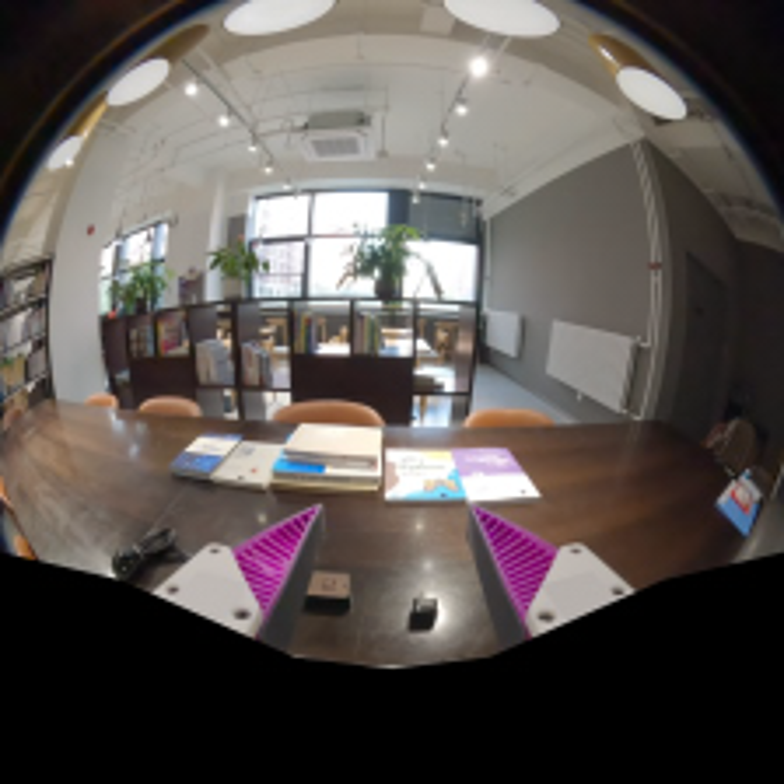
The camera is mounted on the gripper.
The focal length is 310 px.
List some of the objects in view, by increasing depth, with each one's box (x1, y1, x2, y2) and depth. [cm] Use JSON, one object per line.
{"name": "small black object", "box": [410, 595, 438, 630], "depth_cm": 38.1}
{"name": "small brown box", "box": [308, 570, 350, 602], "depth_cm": 40.4}
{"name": "blue and white book", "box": [273, 455, 382, 486], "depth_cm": 69.6}
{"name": "thick white book", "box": [284, 424, 382, 469], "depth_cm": 76.7}
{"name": "thick white book", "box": [210, 441, 280, 490], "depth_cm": 77.0}
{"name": "blue and white book", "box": [172, 434, 242, 480], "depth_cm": 77.4}
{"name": "purple and white book", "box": [452, 448, 542, 504], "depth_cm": 78.4}
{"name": "orange chair", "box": [140, 396, 203, 416], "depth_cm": 113.3}
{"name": "orange chair", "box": [273, 399, 385, 427], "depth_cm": 116.1}
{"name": "orange chair", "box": [462, 410, 553, 427], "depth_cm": 118.6}
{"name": "green potted plant", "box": [336, 224, 420, 301], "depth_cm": 178.8}
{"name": "dark wooden bookshelf", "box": [102, 298, 480, 424], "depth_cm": 184.3}
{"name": "green potted plant", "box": [210, 238, 270, 298], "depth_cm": 191.8}
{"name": "white radiator", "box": [546, 322, 637, 413], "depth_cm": 267.1}
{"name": "white radiator", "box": [486, 312, 522, 357], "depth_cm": 525.1}

